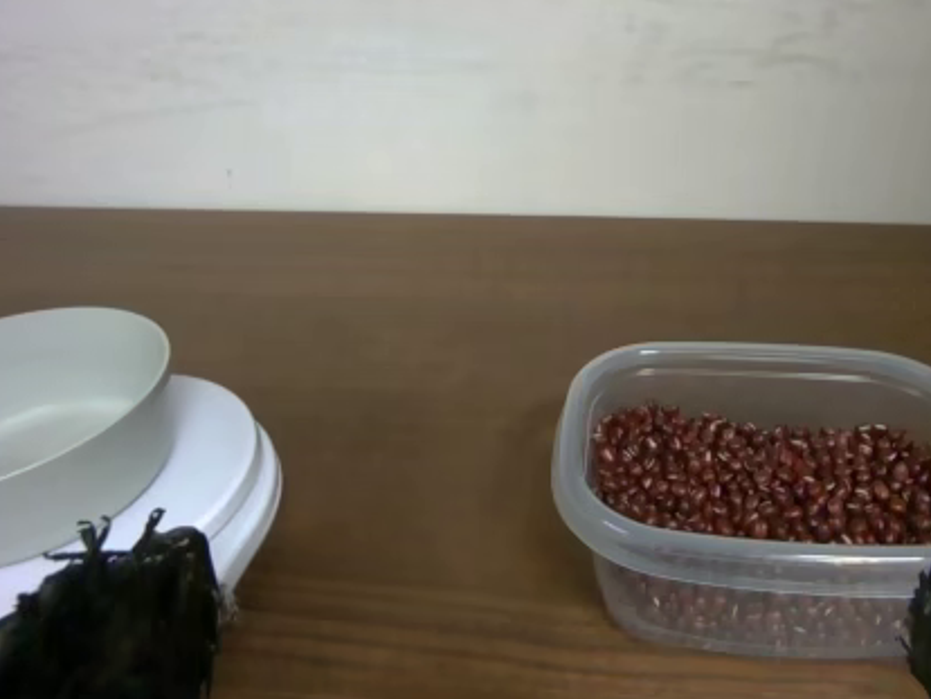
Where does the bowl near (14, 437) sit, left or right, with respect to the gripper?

left

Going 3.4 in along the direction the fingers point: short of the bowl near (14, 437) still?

yes

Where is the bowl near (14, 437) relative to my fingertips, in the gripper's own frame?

left by 9.7 in; down by 4.4 in; forward by 7.4 in

